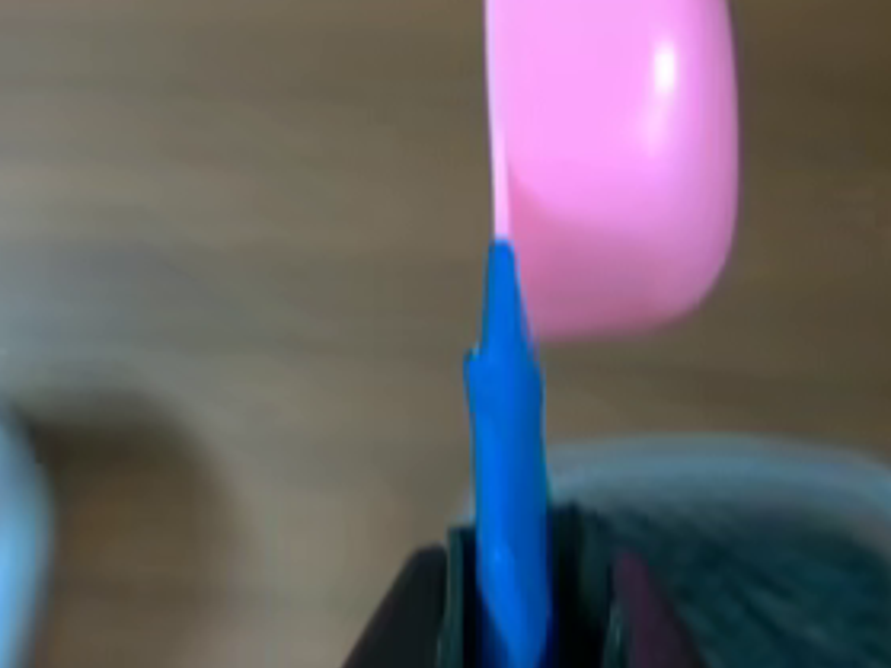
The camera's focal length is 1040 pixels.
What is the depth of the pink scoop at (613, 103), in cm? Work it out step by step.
Real size ≈ 3.2 cm
Opposite edges: (489, 110), (732, 98)
Size in pixels = √((732 - 489)² + (110 - 98)²) = 243 px
Distance from the camera = focal length · real size / size in pixels = 1040 · 3.2 / 243 = 13.7 cm
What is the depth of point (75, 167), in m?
0.485
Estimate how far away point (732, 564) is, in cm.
34.8
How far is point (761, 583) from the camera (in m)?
0.346
